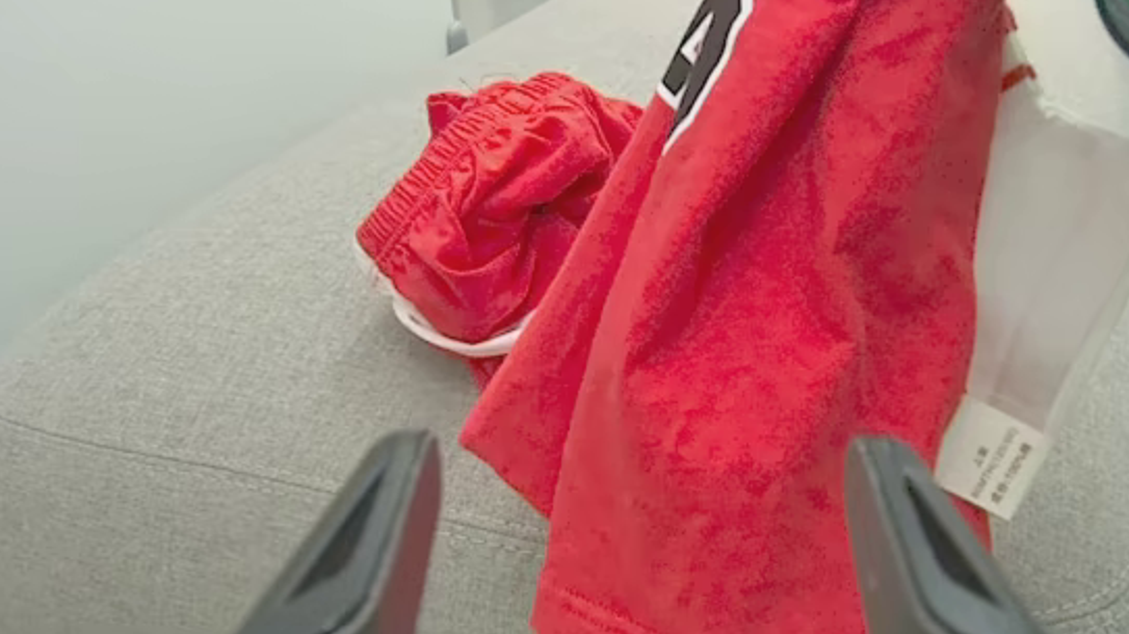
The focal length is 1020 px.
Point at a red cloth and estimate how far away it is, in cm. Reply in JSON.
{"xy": [745, 335], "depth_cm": 24.8}
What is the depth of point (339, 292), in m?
0.46
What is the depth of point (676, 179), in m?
0.24
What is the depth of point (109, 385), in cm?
43.7
